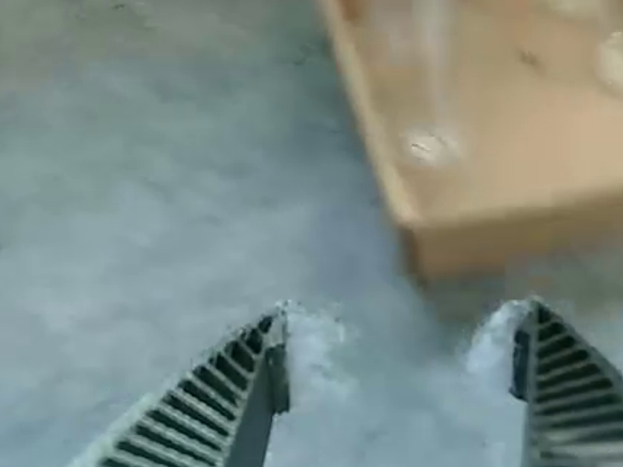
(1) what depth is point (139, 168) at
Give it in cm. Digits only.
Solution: 29.6
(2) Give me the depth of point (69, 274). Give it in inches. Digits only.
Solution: 10.7
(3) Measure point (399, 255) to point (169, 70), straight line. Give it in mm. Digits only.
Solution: 154
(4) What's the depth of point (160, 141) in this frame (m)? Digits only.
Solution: 0.302
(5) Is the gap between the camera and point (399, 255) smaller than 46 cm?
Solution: Yes
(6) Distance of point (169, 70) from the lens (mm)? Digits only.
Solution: 325
